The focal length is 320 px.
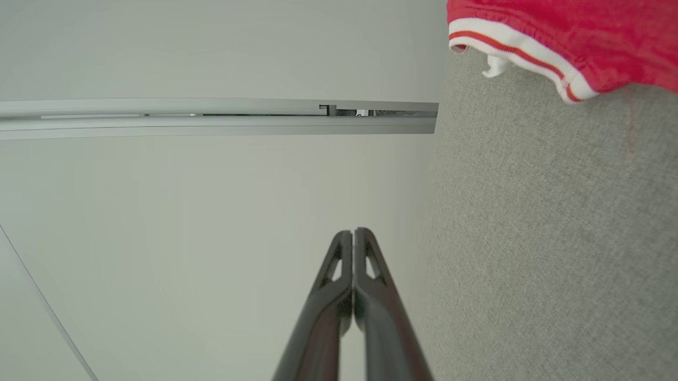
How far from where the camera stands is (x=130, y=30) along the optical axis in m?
0.332

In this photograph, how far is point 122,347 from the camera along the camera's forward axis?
22.66 inches

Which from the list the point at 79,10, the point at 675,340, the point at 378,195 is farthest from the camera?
the point at 378,195

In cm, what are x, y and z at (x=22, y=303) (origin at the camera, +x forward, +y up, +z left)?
(50.8, -18.5, 52.0)

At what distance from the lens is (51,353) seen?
570 mm

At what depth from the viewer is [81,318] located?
535 millimetres

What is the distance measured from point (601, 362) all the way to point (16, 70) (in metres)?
0.589

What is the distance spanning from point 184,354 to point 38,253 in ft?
0.973

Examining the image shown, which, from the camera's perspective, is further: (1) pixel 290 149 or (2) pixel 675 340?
(1) pixel 290 149

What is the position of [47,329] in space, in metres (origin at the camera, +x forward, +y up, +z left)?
(0.540, -0.241, 0.506)

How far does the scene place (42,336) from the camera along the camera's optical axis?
548mm

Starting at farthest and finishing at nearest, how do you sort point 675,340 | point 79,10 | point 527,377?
point 79,10 → point 527,377 → point 675,340

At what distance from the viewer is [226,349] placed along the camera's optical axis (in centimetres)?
60.2

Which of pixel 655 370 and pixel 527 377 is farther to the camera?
pixel 527 377

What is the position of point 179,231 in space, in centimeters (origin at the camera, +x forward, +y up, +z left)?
(47.0, -6.0, 23.5)

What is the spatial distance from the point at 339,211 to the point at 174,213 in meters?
0.236

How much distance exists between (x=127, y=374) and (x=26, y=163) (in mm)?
449

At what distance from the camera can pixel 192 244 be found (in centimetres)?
48.3

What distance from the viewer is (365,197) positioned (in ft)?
1.519

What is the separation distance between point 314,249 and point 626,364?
0.411 metres

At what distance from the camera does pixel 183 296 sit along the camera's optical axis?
52.9 centimetres

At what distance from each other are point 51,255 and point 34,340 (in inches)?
8.68
